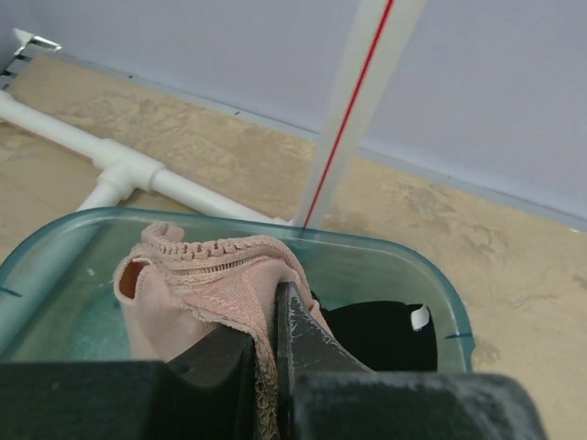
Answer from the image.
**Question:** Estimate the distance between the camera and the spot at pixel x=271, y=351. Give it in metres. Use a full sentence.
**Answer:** The depth at the spot at pixel x=271, y=351 is 0.096 m.

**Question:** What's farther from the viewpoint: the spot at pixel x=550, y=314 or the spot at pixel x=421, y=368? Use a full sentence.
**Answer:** Of the spot at pixel x=550, y=314 and the spot at pixel x=421, y=368, the more remote from the camera is the spot at pixel x=550, y=314.

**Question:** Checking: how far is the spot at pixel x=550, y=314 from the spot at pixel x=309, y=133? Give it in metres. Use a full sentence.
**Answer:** The direct distance between the spot at pixel x=550, y=314 and the spot at pixel x=309, y=133 works out to 0.343 m.

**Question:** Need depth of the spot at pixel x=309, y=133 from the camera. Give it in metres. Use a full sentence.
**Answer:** Seen from the camera, the spot at pixel x=309, y=133 lies at a depth of 0.491 m.

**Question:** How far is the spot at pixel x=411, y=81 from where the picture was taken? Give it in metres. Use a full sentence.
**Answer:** In this image, the depth of the spot at pixel x=411, y=81 is roughly 0.409 m.

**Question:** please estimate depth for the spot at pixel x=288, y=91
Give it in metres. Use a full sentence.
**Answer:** In this image, the depth of the spot at pixel x=288, y=91 is roughly 0.466 m.

